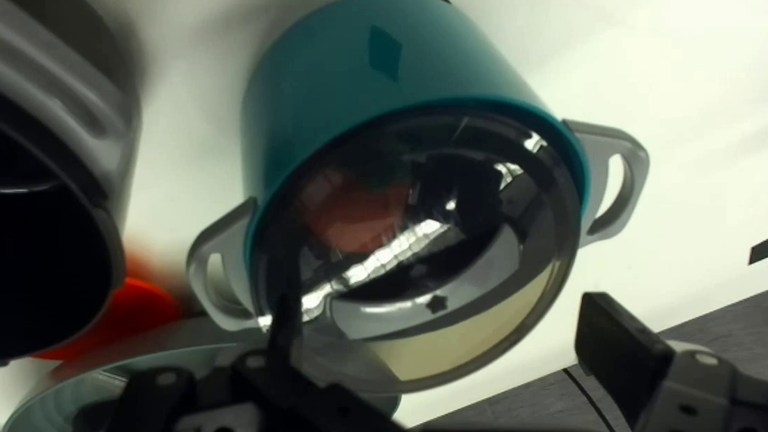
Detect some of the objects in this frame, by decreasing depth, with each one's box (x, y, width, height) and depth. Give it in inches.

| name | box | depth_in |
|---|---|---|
| red plastic object | [33, 277, 149, 83] | 10.7 |
| glass pot lid | [251, 109, 330, 284] | 5.9 |

